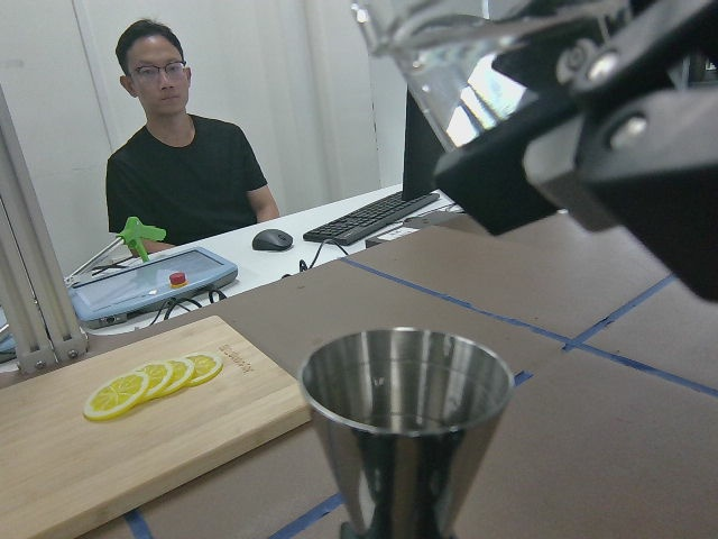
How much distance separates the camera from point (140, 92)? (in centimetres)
~149.7 cm

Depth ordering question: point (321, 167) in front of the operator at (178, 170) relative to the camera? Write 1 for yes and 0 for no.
0

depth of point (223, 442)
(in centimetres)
~39.8 cm

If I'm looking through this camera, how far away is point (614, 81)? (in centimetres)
~7.3 cm

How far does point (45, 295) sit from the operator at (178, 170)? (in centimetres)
~111.2 cm

